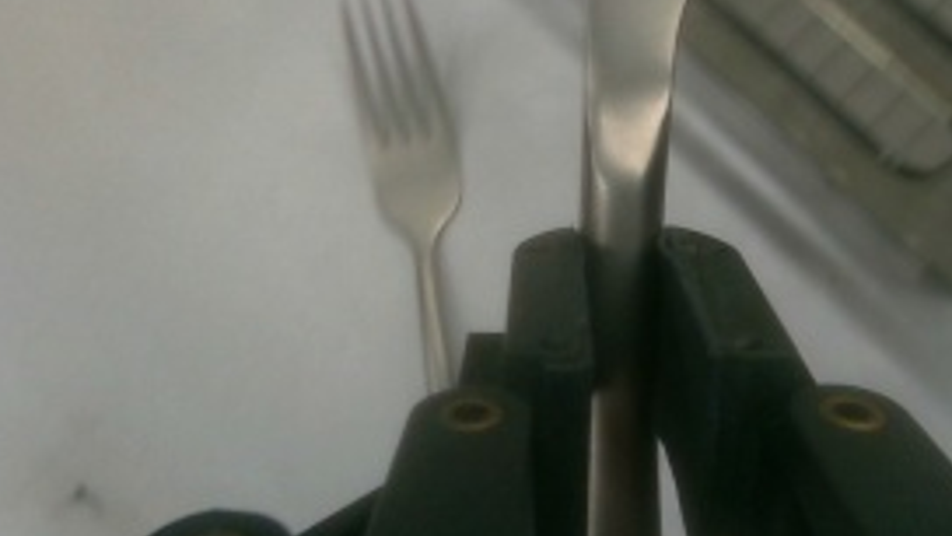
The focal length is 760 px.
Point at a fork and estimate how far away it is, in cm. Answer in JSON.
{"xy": [407, 124], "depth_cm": 21.1}
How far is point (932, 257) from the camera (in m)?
0.19
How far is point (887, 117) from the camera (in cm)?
16.7
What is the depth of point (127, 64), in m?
0.22
